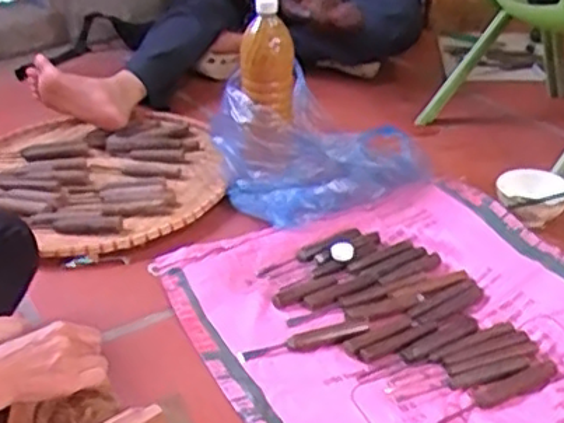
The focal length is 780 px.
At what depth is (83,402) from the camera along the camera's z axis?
0.753 m

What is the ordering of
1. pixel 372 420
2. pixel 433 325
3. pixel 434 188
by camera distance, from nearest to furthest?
1. pixel 372 420
2. pixel 433 325
3. pixel 434 188

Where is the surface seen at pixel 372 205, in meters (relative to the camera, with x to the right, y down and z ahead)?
(0.139, -0.010, 1.202)

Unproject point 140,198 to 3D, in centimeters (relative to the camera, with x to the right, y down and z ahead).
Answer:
(-22.2, -2.1, 121.8)

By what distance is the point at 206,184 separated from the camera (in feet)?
4.215

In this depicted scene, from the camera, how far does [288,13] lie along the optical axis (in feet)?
4.930

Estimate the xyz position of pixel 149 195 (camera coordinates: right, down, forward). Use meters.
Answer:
(-0.209, -0.025, 1.223)

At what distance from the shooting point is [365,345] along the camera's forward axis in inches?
37.82

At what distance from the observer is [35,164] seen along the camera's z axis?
1307mm

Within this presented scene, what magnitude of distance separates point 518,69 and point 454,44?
0.149 m

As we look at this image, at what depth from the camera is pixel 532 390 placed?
896 mm

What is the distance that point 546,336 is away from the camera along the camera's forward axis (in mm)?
968

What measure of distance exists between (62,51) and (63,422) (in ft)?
3.967

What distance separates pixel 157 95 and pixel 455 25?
2.491 feet

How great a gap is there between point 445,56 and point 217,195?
73.7cm

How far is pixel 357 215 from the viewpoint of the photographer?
3.908ft

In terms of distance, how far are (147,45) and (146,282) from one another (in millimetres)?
636

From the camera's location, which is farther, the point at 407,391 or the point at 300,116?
the point at 300,116

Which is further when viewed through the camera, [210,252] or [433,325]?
[210,252]

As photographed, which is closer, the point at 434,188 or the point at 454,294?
the point at 454,294

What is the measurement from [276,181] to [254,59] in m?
0.188

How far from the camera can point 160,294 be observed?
104.9 cm

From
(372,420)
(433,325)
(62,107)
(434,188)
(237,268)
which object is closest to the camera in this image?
(372,420)
